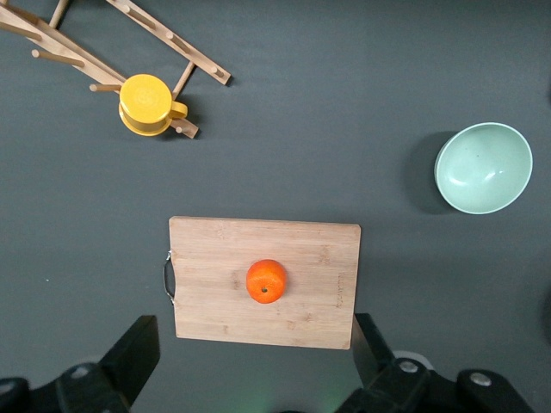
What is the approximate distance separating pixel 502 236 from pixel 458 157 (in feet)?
0.528

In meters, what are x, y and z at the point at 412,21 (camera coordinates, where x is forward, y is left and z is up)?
(0.496, -0.202, 0.284)

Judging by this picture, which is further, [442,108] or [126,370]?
[442,108]

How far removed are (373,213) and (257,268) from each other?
21.5cm

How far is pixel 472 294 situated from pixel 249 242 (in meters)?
0.405

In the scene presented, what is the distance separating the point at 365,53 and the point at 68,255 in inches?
25.01

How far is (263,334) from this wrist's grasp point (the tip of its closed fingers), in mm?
489

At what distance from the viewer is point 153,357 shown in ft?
0.478

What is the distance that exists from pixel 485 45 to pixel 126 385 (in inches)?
24.03

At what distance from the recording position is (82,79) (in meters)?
0.552

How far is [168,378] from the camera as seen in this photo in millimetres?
673

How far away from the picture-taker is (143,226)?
60.2cm

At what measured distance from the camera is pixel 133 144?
57.0 centimetres

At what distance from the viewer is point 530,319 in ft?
1.931

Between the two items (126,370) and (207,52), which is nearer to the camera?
(126,370)

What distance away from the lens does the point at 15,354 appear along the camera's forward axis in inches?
27.03

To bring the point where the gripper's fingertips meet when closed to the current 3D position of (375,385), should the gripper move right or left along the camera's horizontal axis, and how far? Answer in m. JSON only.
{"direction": "right", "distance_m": 0.038}

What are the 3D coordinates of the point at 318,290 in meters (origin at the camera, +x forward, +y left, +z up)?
(0.592, -0.071, -0.142)

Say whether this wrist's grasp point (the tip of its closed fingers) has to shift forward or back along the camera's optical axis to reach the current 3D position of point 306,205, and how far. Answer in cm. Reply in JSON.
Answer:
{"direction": "forward", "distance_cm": 40.7}

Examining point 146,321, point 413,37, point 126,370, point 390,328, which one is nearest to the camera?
point 126,370

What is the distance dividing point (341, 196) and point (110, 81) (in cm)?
40.3

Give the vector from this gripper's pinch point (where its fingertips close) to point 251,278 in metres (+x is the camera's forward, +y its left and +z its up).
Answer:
(0.382, 0.033, -0.049)

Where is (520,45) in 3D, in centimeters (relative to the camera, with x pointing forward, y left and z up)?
(49.3, -36.1, 24.6)

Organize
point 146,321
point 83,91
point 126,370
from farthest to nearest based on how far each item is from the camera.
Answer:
point 83,91 → point 146,321 → point 126,370

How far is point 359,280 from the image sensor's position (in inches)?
23.37

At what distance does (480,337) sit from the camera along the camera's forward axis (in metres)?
0.603
